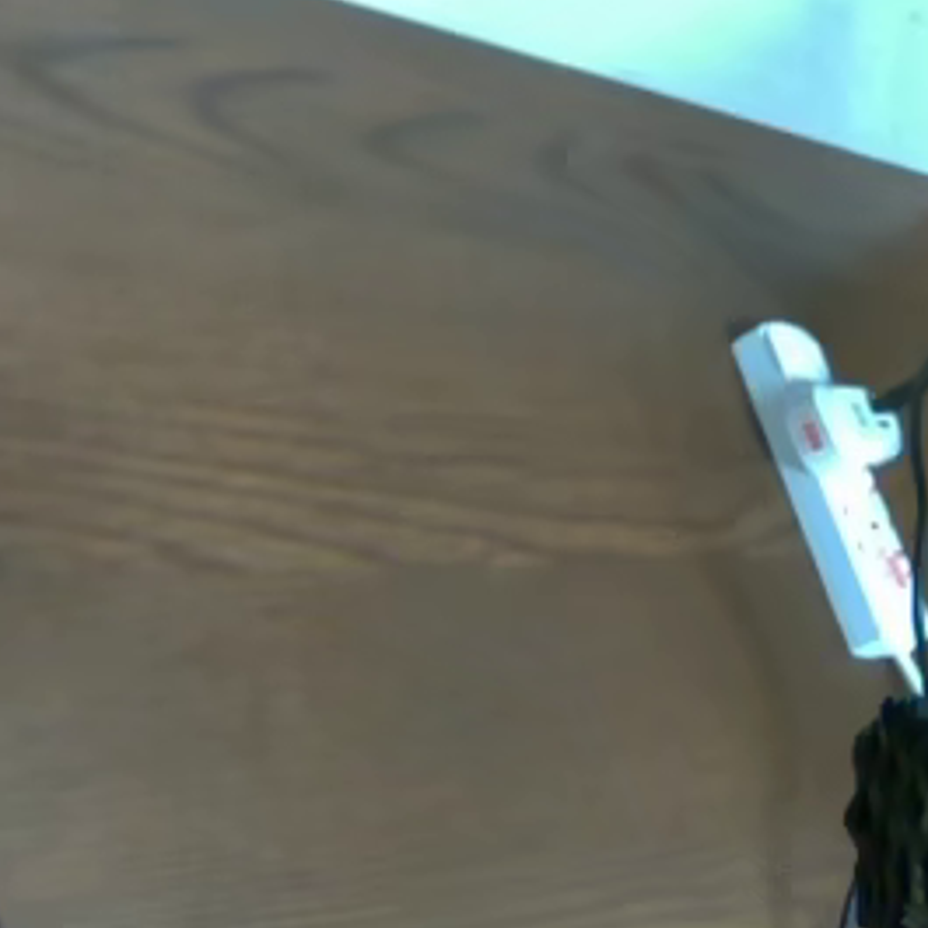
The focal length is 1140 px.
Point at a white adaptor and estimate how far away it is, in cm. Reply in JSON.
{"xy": [828, 432], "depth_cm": 64.1}
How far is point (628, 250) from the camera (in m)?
0.716
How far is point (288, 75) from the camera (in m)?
0.623
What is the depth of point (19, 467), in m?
0.432
